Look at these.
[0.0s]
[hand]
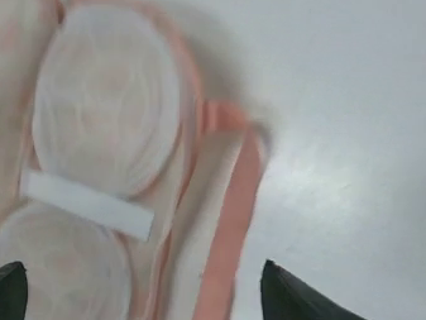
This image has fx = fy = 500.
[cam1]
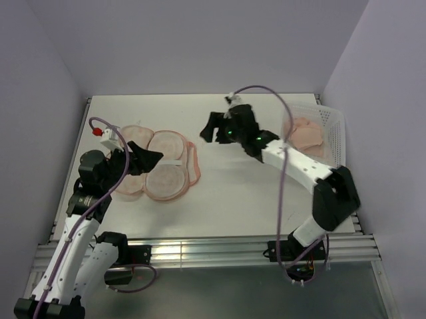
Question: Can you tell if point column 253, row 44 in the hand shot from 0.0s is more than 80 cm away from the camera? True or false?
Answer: False.

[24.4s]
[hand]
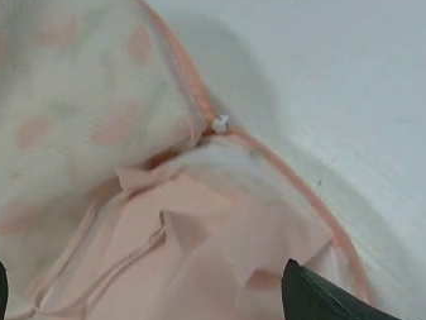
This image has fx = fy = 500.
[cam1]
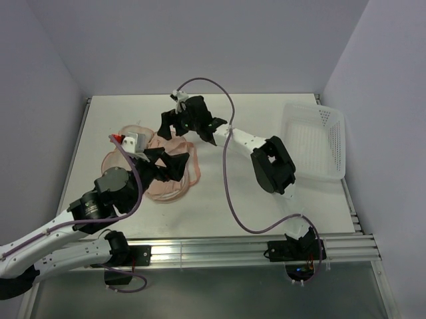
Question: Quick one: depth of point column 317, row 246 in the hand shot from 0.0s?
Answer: Around 30.7 cm.

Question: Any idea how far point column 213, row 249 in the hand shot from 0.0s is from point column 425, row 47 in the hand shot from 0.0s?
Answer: Around 17.5 cm.

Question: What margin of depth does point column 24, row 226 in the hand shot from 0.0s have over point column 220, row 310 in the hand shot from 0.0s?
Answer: Around 7.0 cm.

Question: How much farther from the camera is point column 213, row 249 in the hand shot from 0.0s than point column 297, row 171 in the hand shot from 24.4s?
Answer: 5.6 cm.

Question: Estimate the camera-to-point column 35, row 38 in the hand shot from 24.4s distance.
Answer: Around 28.1 cm.

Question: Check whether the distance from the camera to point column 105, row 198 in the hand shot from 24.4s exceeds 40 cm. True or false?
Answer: False.

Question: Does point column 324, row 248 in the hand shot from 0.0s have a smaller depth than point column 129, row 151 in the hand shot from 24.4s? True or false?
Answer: False.

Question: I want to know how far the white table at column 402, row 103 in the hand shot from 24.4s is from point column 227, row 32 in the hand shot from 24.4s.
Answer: Around 11.2 cm.

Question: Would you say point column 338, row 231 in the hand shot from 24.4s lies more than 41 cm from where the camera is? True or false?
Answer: False.

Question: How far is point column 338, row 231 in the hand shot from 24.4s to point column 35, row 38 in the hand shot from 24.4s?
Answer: Around 19.4 cm.

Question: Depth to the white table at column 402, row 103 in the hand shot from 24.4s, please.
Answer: Around 27.2 cm.

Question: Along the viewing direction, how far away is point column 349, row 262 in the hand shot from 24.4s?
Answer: Around 21.0 cm.

